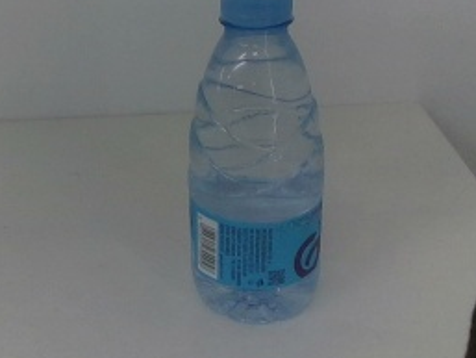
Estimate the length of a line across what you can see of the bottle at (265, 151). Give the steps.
Real size ~ 6.4 cm
Edges: (191, 151), (323, 151)
Apparent size = 323 - 191 = 132 px
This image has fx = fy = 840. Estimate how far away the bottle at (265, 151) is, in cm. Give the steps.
Depth = focal length * real size / apparent size = 840 * 6.4 / 132 = 40.7 cm
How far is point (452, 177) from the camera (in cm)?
55.6
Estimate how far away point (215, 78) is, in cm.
38.9
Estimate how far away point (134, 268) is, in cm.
47.5
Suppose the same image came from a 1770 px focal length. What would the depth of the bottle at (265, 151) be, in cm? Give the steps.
Depth = focal length * real size / apparent size = 1770 * 6.4 / 132 = 85.8 cm
